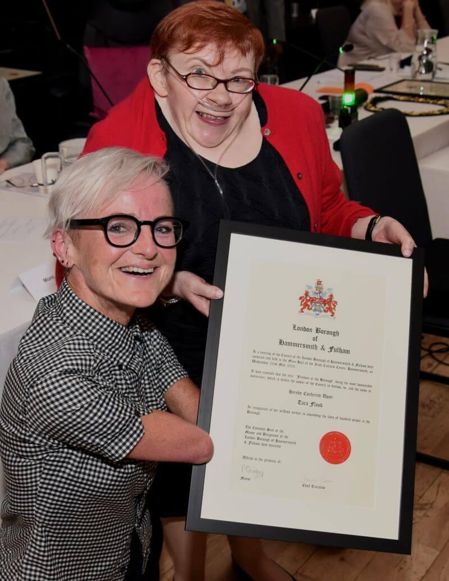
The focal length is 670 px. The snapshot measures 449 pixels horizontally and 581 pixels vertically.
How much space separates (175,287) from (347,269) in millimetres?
403

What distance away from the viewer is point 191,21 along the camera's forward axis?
145 centimetres

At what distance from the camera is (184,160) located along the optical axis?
156 centimetres

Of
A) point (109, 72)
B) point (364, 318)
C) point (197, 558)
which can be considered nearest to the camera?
point (364, 318)

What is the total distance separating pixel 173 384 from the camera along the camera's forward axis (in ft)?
4.67

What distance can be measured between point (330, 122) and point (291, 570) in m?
2.11

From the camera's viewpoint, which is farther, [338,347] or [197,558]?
[197,558]

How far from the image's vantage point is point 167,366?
4.71 ft

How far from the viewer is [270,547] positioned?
7.18 ft

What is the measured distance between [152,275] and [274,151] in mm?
553

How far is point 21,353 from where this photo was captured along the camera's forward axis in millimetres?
1185

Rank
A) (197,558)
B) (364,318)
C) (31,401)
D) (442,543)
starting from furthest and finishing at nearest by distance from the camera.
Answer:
(442,543), (197,558), (364,318), (31,401)

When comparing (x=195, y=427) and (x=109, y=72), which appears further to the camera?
(x=109, y=72)

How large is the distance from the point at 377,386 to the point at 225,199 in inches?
22.4

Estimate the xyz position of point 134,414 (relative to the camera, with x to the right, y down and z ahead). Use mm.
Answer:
(-156, 216, 1162)

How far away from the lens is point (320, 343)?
130cm

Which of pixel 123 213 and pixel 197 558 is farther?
pixel 197 558

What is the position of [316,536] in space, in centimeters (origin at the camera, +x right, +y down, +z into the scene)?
(17, 46, 124)

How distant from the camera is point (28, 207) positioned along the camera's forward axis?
2.52 m

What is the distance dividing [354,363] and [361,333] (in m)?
0.06

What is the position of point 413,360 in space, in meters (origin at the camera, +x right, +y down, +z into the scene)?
(0.37, 0.14, 1.32)

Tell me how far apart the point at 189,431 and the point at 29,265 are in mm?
1044

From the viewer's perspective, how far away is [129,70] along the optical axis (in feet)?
14.0
